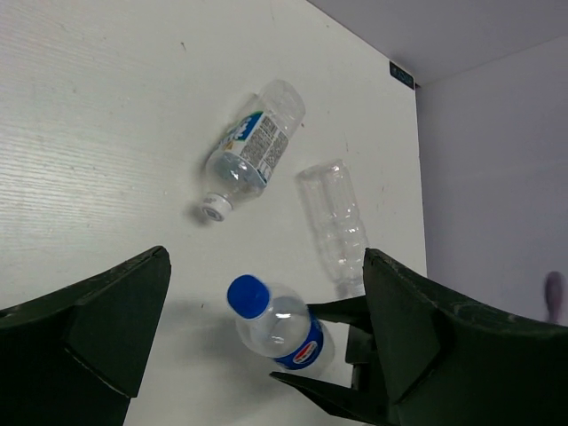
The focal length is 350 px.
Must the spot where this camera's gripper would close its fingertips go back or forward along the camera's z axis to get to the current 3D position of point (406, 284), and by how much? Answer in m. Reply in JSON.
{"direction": "back", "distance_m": 0.051}

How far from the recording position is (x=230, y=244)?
42.7 centimetres

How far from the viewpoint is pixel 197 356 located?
384mm

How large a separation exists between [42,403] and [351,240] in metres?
0.55

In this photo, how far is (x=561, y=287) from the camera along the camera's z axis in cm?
64.4

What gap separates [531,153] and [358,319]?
60.5 cm

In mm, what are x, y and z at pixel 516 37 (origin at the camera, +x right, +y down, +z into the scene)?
(466, -348, 672)

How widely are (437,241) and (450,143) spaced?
23.2 centimetres

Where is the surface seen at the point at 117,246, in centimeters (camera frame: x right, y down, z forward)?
(-15.6, 2.9, 33.8)

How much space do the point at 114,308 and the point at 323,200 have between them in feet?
1.54

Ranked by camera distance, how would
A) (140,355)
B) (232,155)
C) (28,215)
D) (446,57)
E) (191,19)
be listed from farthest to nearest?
(446,57), (191,19), (232,155), (28,215), (140,355)

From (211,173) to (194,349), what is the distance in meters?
0.20

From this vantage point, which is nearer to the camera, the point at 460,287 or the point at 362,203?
the point at 362,203

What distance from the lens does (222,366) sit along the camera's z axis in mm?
404

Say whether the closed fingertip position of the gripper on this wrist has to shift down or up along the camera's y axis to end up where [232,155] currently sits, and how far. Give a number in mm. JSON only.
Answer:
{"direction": "up", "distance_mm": 81}

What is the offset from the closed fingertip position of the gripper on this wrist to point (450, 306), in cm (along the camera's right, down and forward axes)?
(4.6, 0.5, -6.7)

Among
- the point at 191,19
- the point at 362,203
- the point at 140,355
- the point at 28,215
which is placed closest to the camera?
the point at 140,355

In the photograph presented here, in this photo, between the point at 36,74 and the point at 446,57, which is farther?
the point at 446,57

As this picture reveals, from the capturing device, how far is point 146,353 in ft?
0.41

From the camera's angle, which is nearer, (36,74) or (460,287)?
(36,74)

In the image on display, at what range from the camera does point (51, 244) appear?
0.987ft

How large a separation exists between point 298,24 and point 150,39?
0.873ft

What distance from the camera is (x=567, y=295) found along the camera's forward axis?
0.64 metres

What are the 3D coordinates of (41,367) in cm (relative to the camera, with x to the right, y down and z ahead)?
(-4.8, 3.1, 7.1)

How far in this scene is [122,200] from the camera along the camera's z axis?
0.34 metres

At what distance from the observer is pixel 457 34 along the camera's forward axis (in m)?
0.66

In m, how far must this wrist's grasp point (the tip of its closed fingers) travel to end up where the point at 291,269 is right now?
0.35
